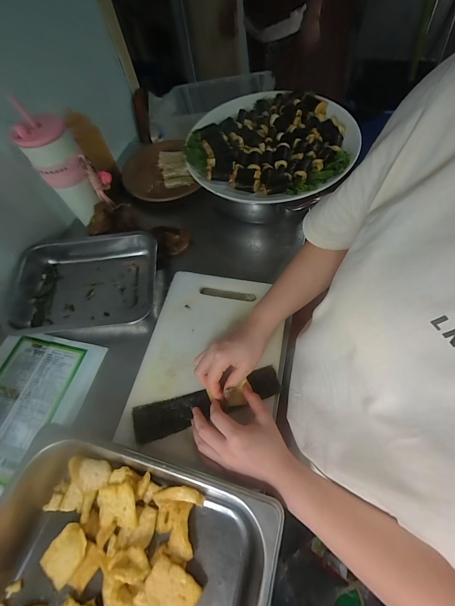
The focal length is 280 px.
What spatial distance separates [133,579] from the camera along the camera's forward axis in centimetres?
33.0

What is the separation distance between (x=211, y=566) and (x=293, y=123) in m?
0.741

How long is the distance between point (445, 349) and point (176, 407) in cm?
35.1

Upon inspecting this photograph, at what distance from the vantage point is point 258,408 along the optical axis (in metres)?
0.377

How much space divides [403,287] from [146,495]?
0.400m

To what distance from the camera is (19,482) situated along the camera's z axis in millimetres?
358

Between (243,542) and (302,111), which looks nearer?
(243,542)

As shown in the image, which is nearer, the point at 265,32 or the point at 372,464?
the point at 372,464

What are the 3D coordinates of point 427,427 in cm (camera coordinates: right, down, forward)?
(12.8, 7.9, 17.4)

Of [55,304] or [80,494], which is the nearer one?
[80,494]

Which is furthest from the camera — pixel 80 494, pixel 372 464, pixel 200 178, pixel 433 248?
pixel 200 178

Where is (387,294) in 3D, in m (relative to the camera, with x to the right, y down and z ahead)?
(0.107, -0.006, 0.180)

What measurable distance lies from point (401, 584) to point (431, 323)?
0.243 metres

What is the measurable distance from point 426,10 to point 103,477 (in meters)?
2.088

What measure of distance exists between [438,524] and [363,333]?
115 millimetres

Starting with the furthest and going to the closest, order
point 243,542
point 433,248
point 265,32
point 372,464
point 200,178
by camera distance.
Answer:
1. point 265,32
2. point 200,178
3. point 243,542
4. point 372,464
5. point 433,248

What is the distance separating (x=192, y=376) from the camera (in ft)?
1.448

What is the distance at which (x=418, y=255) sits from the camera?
0.165 m

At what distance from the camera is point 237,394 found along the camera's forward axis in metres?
0.405

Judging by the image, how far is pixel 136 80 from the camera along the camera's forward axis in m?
0.703

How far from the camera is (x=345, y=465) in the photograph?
0.247 meters

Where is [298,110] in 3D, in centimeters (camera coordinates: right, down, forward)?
(15.2, -41.4, 57.3)

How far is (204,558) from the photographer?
35.0cm
